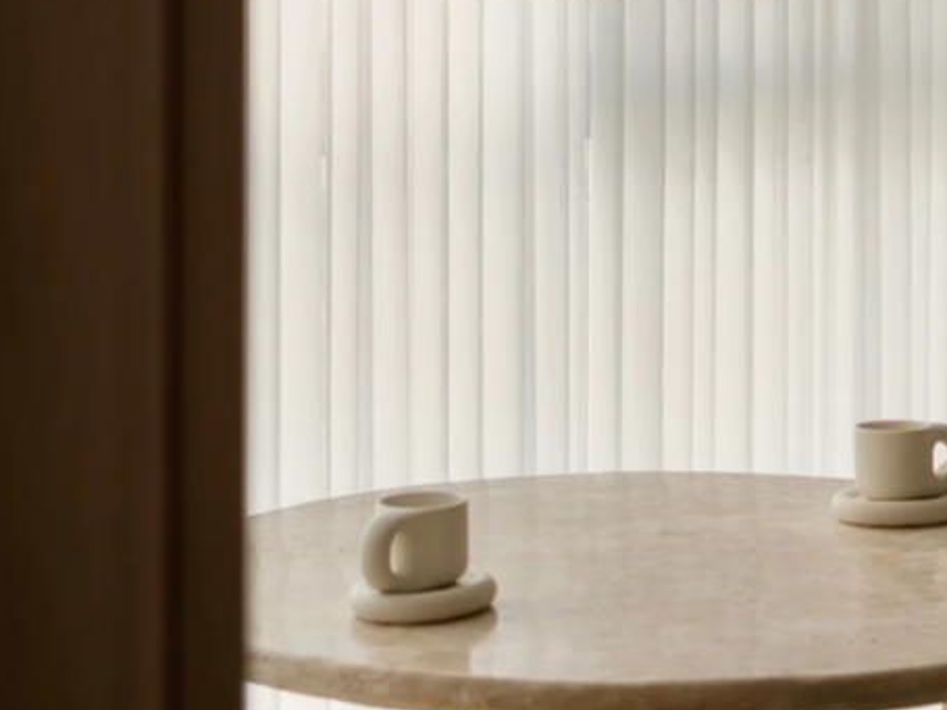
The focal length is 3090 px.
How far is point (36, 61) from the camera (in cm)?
171.5
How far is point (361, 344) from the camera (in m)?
5.089
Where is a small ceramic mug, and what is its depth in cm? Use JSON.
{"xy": [908, 459], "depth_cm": 384.1}
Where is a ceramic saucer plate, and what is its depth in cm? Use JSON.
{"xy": [425, 600], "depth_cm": 336.9}
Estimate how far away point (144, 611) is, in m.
1.737
